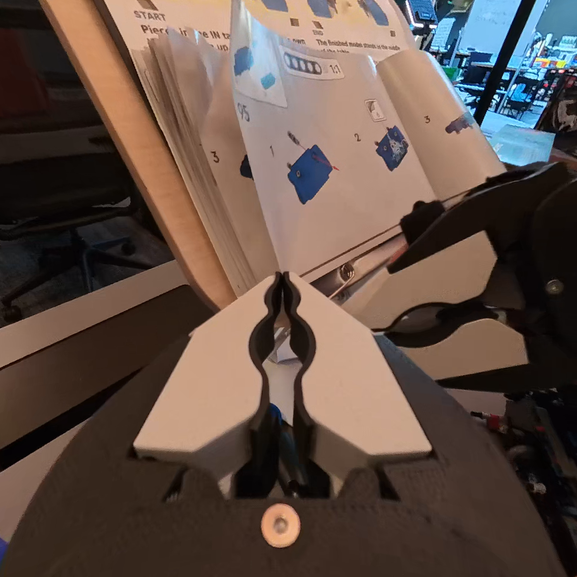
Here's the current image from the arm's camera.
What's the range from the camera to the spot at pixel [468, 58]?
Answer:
5.051 metres
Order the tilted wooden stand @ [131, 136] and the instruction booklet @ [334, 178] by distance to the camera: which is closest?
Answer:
the tilted wooden stand
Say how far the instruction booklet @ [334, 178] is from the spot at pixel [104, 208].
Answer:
1.261 metres
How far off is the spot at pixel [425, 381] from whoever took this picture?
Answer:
0.079 metres
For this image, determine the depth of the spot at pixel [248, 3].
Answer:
0.206 metres
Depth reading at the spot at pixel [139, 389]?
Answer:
0.075 metres
